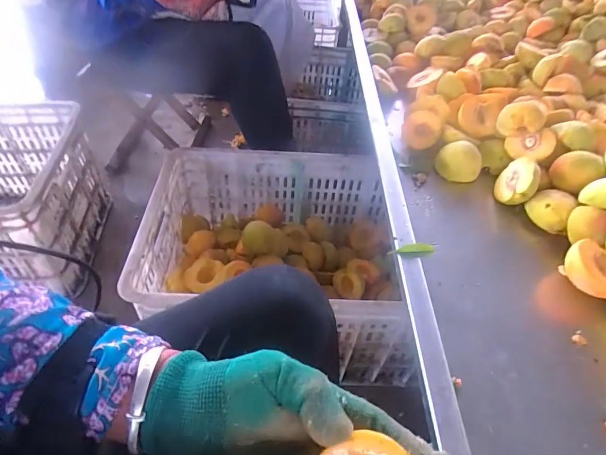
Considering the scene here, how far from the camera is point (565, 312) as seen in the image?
1.392 feet

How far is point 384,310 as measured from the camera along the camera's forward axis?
558mm

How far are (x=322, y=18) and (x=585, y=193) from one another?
4.373 feet

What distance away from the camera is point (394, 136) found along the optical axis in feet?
2.060

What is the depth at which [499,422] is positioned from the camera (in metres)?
0.340

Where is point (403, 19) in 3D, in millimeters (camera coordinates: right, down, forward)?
(216, -448, 840)

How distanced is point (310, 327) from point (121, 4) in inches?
32.47

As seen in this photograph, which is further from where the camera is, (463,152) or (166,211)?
(166,211)

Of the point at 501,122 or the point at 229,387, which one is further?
the point at 501,122

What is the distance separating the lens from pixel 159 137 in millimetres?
1100

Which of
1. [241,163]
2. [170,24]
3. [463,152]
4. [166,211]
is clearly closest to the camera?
[463,152]

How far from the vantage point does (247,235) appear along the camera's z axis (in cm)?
73.2

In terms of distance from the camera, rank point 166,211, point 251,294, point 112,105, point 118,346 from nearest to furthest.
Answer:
point 118,346
point 251,294
point 166,211
point 112,105

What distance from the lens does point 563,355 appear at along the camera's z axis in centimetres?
38.5

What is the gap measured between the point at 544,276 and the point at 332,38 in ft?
3.515

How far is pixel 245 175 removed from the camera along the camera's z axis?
0.809 metres

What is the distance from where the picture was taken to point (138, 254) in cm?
57.7

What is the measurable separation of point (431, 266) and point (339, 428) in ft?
0.896

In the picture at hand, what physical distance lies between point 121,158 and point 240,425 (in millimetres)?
1071

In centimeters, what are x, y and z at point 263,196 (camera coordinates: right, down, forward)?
(-8.5, -6.7, 85.1)

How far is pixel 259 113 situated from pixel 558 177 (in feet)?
2.310

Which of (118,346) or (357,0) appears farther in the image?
(357,0)

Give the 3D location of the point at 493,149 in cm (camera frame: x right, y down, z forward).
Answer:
(28.1, -11.5, 58.1)
